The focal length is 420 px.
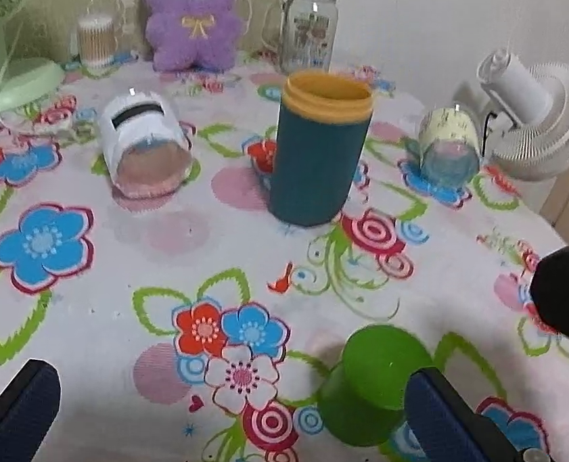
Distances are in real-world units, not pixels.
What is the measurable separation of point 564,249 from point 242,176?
0.312 metres

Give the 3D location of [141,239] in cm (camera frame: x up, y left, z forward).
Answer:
(-0.6, 10.4, 29.0)

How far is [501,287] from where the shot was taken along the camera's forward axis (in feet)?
1.022

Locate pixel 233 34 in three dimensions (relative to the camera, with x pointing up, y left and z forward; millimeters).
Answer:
(282, 67, 548)

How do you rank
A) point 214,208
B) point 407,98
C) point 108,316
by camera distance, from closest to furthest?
point 108,316 < point 214,208 < point 407,98

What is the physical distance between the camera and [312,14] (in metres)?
0.526

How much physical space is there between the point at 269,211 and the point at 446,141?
18.9 centimetres

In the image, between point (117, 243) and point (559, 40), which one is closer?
point (117, 243)

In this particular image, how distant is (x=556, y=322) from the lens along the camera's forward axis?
7.8cm

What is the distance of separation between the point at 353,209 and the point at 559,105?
2.177 ft

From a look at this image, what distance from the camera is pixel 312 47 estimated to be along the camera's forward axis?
552 mm

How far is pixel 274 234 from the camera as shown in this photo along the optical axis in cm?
31.5

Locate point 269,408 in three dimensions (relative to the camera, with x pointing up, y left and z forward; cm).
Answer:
(-9.5, 0.6, 21.0)

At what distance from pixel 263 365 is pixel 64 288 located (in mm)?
139

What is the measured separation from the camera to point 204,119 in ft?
1.448

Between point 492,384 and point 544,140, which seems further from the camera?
point 544,140

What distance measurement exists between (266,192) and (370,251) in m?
0.102

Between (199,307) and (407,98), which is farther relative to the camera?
(407,98)

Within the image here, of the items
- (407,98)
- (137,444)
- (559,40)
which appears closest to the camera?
(137,444)

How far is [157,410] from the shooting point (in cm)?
19.7

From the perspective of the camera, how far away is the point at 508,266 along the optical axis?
0.332 m

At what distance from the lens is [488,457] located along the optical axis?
69 mm

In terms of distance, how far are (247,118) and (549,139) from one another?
629mm
